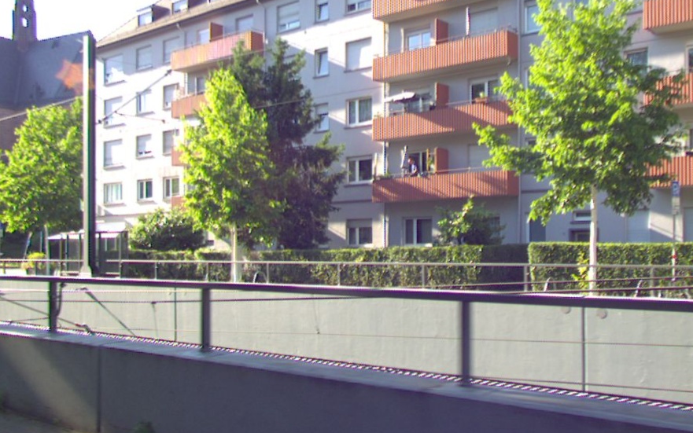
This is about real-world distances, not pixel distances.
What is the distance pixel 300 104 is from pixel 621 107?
19363 millimetres

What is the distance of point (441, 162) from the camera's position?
1396 inches

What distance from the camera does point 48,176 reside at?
133 ft

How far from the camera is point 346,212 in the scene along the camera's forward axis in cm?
3982

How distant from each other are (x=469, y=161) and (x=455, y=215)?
2.43 metres

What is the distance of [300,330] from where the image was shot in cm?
1536

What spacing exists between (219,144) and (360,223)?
34.2ft

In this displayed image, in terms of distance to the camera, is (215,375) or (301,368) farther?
(215,375)

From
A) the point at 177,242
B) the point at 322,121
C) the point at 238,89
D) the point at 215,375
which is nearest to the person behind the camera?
the point at 215,375

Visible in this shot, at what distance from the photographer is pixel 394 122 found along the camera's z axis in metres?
36.7

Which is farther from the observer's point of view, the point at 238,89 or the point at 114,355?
the point at 238,89

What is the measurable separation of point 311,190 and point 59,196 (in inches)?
543

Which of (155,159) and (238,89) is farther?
(155,159)

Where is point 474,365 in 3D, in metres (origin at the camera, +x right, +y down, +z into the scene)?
(2.09, 2.36, 12.72)

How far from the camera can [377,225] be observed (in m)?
38.5

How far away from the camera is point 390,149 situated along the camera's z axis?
1496 inches

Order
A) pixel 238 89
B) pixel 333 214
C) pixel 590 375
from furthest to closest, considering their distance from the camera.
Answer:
pixel 333 214, pixel 238 89, pixel 590 375

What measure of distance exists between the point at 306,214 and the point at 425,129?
6.70 meters

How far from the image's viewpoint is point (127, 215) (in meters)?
52.9

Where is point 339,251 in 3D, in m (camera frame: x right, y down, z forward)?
(-0.29, 1.42, 32.37)

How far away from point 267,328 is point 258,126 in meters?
17.4

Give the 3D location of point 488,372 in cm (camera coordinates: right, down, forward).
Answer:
(228, 244, 1254)

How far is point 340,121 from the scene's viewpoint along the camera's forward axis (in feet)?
132
